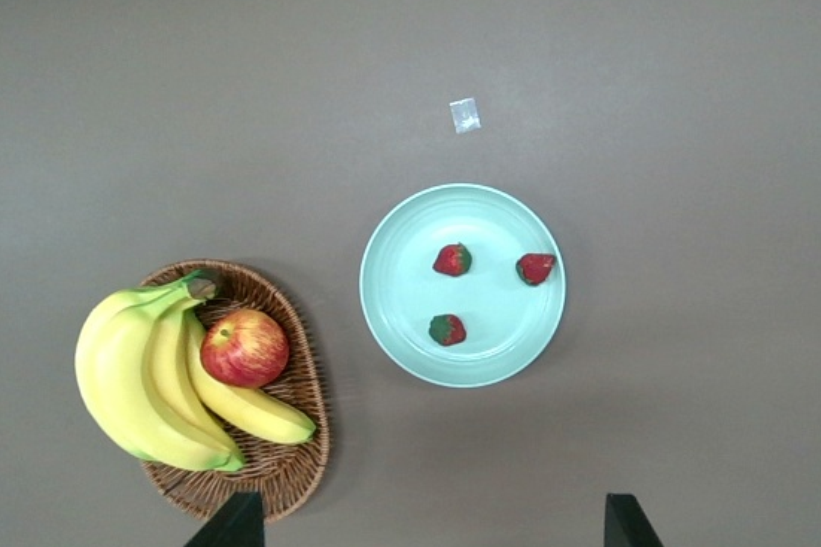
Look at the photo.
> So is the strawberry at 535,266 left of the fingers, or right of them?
Pretty sure it's right.
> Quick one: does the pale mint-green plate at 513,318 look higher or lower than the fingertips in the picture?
In the picture, the pale mint-green plate at 513,318 appears higher than the fingertips.
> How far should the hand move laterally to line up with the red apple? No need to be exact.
For the red apple: 20 centimetres to the left.
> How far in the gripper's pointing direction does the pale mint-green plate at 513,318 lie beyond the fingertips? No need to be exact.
About 41 centimetres, forward only.
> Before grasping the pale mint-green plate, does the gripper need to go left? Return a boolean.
False
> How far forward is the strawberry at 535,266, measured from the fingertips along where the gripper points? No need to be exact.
Around 38 centimetres forward.
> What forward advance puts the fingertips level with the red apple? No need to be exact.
37 centimetres ahead.
